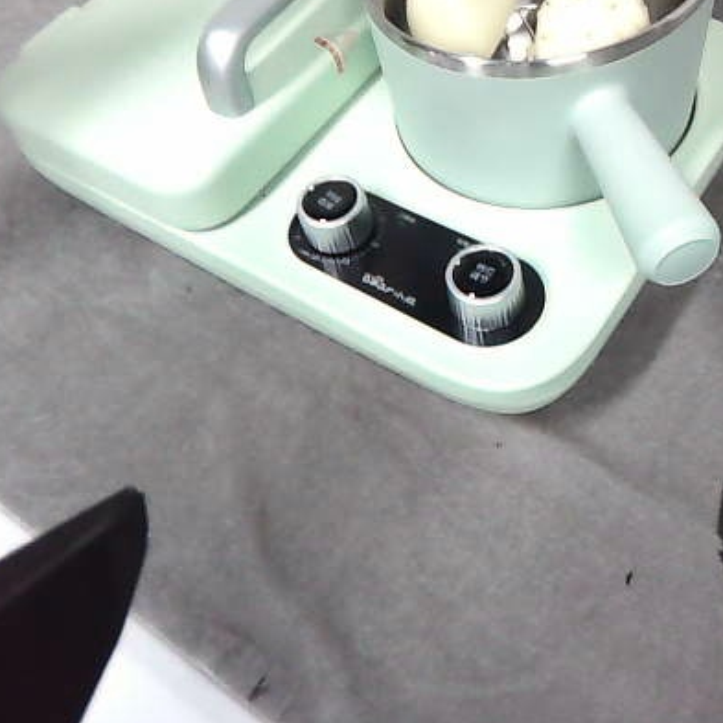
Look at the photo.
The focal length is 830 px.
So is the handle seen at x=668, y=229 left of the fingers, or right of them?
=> right
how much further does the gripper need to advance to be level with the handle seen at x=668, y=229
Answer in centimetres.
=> 18
